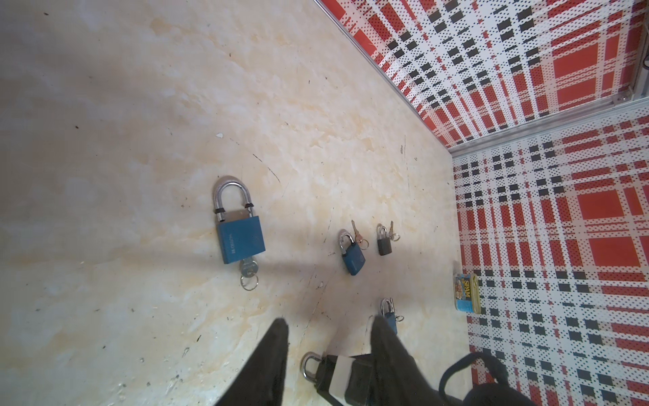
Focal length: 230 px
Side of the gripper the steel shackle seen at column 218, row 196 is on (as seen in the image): left
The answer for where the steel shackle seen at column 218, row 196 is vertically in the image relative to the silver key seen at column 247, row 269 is up.
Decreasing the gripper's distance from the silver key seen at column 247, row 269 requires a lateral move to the left.
